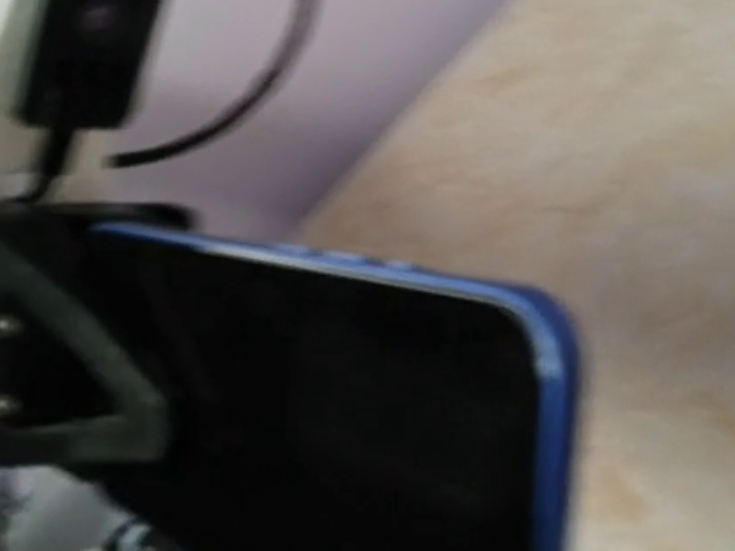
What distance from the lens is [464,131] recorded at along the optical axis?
634mm

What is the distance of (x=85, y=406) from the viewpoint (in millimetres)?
226

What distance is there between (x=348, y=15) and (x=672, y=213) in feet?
1.25

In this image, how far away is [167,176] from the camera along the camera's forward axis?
736 millimetres

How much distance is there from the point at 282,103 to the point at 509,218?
0.28 meters

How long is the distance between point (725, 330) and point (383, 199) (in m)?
0.34

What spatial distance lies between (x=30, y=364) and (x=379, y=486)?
118 millimetres

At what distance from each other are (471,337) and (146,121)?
632mm

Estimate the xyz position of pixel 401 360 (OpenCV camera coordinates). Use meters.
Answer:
(0.005, 0.013, 0.136)

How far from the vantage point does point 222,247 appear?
6.87 inches

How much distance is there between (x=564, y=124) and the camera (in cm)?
54.4

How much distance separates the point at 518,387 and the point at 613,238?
0.34m

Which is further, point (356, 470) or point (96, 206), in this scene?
point (96, 206)

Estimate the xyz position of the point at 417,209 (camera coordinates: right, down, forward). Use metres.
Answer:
(0.034, -0.045, 0.618)

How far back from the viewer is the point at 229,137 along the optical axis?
73.5 cm

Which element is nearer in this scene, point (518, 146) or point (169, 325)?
point (169, 325)

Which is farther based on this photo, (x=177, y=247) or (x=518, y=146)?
(x=518, y=146)

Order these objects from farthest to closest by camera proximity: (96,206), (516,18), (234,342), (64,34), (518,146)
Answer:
(516,18), (518,146), (96,206), (64,34), (234,342)

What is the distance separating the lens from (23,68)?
217 mm

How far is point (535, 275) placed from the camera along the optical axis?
477mm

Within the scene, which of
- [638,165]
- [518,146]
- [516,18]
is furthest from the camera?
[516,18]

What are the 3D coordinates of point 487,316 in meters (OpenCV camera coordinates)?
(0.016, 0.006, 0.122)

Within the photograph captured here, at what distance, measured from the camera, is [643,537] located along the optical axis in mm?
331
